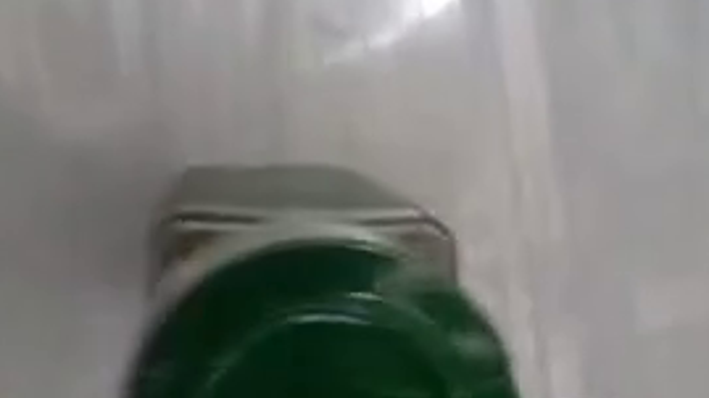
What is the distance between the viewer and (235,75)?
0.193m

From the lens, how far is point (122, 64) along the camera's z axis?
0.189 metres

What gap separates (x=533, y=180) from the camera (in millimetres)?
206

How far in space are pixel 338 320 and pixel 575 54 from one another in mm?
124

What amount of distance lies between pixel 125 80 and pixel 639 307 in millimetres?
131

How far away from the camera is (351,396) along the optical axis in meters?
0.099

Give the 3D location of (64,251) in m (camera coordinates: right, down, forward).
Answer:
(-0.068, 0.012, 0.192)

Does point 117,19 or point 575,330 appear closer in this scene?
point 117,19

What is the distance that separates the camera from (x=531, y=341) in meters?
0.211

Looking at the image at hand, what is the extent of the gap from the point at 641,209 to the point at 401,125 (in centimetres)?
5.9

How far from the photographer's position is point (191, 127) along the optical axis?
0.193 meters

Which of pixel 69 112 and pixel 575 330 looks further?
pixel 575 330

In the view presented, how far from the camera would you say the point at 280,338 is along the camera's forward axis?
98mm

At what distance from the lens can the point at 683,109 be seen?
0.209m

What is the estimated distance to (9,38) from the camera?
7.26 inches

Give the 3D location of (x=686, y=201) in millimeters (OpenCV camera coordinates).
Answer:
(75, 2, 212)

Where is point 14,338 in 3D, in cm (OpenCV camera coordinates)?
(-8.1, 3.3, 19.2)

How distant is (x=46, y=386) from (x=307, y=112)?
90 millimetres

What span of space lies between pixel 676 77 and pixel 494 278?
0.194ft
